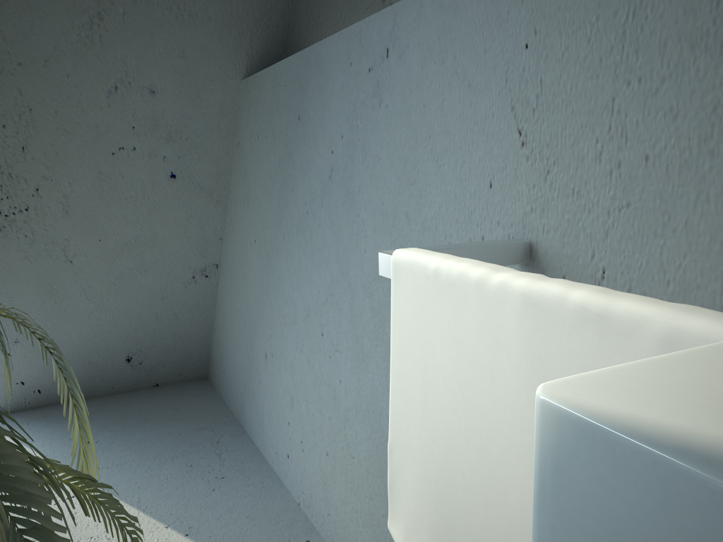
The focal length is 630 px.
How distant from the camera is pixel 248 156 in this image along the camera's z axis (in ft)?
6.32

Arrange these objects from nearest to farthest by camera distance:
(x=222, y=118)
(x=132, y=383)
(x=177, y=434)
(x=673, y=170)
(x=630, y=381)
(x=630, y=381)
(x=673, y=170)
(x=222, y=118)
(x=177, y=434)
(x=132, y=383)

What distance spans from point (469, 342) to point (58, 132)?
64.4 inches

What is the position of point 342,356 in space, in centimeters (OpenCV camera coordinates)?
(-4, 19, 140)

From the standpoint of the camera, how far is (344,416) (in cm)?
142

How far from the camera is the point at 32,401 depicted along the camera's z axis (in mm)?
2579

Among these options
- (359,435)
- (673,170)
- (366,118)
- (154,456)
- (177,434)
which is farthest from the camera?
(177,434)

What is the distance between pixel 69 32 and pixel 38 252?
2.56ft

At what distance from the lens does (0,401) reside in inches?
98.8

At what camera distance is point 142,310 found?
2.45m

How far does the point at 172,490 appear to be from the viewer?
1.91 meters

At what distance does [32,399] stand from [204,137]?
1.40 m

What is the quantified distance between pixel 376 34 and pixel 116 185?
1220 millimetres

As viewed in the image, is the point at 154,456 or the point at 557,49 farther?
the point at 154,456

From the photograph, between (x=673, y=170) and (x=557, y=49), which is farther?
(x=557, y=49)

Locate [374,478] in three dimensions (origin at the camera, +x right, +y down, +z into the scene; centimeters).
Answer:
(3, 43, 130)

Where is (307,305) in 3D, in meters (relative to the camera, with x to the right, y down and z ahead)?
(-0.14, 0.09, 1.57)

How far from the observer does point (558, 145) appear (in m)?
0.73

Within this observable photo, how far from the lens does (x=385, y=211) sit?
1140mm

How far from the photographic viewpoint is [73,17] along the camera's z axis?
160cm

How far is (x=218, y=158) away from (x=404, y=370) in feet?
5.09

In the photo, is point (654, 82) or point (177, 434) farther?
point (177, 434)

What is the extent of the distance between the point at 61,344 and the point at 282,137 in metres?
1.39
